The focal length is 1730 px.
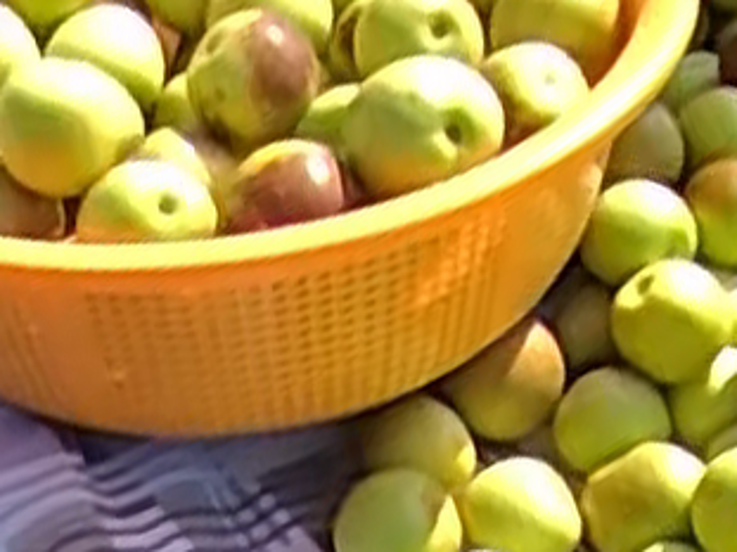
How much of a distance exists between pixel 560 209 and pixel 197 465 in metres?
0.125

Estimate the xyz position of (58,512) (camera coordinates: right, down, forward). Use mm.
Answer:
(-82, 63, 453)

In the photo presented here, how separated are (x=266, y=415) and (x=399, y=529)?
0.152ft

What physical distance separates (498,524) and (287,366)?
0.251 feet

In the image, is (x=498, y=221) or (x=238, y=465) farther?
(x=238, y=465)

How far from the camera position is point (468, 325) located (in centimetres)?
45.9

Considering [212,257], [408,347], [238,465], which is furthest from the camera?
[238,465]

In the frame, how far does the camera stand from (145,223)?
409 mm

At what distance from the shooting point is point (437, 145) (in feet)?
1.358

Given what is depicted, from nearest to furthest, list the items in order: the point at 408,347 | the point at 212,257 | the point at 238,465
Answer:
the point at 212,257, the point at 408,347, the point at 238,465

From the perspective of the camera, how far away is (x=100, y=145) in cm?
43.2

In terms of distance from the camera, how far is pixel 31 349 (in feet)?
1.447

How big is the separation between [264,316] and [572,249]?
114mm

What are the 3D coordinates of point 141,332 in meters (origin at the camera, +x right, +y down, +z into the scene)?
(-0.055, 0.014, 0.419)

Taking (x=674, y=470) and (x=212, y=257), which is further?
(x=674, y=470)

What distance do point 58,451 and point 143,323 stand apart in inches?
2.80

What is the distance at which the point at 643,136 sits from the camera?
53.6 cm

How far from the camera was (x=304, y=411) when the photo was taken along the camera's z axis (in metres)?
0.463

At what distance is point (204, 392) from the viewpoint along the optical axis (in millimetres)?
449

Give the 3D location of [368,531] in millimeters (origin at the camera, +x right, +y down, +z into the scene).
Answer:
(0, 68, 462)

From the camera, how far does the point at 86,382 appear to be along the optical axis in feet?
1.468

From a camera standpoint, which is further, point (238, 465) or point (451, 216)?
point (238, 465)

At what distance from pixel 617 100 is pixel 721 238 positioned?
96 millimetres
